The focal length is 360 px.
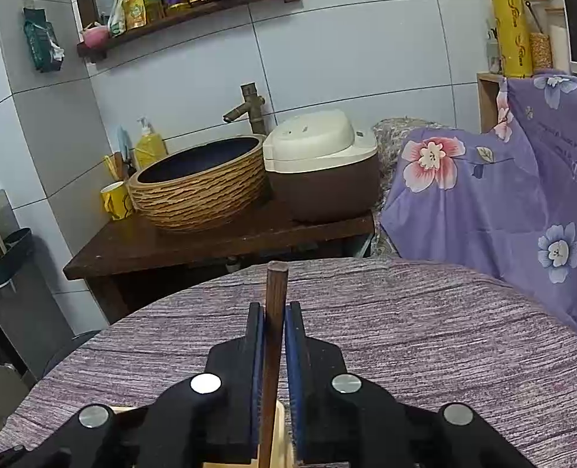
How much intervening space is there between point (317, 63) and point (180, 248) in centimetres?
69.9

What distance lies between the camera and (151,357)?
48.4 cm

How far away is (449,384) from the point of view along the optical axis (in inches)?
13.46

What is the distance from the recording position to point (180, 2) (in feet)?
2.868

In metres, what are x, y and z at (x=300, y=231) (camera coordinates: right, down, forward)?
(0.025, -0.004, 0.759)

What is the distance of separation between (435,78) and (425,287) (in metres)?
0.855

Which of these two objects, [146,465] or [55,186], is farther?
[55,186]

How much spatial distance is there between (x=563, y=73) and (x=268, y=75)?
2.854ft

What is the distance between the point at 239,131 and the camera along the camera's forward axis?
114.4 cm

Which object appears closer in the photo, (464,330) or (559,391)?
(559,391)

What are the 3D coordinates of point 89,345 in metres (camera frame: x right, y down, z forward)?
(-0.333, 0.191, 0.526)

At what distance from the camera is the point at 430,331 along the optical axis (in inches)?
16.33

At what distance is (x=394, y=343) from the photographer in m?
0.419

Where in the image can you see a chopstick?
[273, 372]

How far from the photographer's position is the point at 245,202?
2.792ft

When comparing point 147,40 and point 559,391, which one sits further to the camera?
point 147,40

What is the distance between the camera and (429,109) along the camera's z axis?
43.01 inches

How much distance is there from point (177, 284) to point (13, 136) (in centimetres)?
69.2
